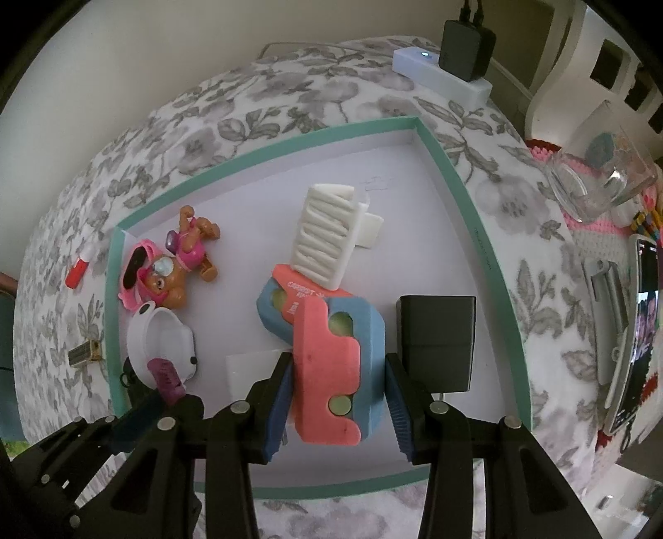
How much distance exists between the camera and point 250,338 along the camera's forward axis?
0.533 ft

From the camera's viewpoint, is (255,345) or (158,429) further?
(255,345)

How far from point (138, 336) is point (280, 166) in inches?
6.46

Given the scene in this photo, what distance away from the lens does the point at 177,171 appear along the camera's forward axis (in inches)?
8.52

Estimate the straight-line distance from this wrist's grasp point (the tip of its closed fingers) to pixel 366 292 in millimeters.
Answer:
51

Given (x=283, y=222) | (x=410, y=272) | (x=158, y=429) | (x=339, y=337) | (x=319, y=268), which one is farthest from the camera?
(x=283, y=222)

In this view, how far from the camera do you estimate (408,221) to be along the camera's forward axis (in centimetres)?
16.7

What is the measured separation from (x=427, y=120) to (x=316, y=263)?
0.187 m

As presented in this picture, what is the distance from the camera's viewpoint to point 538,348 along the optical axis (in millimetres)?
135

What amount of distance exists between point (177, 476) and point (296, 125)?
268 millimetres

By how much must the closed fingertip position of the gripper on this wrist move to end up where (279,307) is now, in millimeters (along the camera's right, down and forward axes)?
(-33, -27, 14)

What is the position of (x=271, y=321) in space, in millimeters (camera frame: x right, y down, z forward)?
(-37, 17, 143)

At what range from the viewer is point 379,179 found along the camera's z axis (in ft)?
0.584

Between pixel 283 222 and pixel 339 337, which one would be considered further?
pixel 283 222

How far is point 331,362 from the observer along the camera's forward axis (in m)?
0.108

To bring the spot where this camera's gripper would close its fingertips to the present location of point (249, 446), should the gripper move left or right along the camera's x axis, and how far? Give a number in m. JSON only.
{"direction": "left", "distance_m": 0.028}

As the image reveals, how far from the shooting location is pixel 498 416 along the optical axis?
0.421ft

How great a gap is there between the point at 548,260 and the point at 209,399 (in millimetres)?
278

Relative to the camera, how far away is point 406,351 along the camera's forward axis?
0.122 m

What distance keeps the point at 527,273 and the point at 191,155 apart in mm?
339

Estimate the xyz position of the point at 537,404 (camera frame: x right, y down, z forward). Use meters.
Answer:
(0.144, 0.080, 0.126)

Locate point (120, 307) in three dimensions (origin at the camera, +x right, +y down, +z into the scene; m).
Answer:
(-0.200, 0.014, 0.174)

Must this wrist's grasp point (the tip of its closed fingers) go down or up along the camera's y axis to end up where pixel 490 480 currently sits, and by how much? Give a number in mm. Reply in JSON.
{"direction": "down", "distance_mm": 24}

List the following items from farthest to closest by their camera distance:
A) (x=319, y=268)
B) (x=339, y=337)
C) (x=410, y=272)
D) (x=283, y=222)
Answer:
1. (x=283, y=222)
2. (x=410, y=272)
3. (x=319, y=268)
4. (x=339, y=337)

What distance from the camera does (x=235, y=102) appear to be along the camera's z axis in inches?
9.30

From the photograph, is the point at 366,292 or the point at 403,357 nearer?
the point at 403,357

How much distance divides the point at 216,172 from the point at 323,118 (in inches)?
4.51
